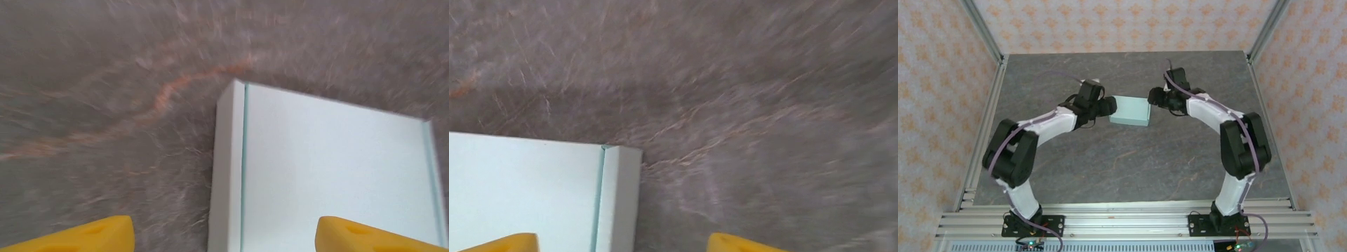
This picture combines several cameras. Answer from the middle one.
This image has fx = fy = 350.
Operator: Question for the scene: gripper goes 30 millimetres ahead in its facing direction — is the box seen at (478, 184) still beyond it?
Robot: Yep.
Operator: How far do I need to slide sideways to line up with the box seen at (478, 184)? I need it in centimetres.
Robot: left 7.2
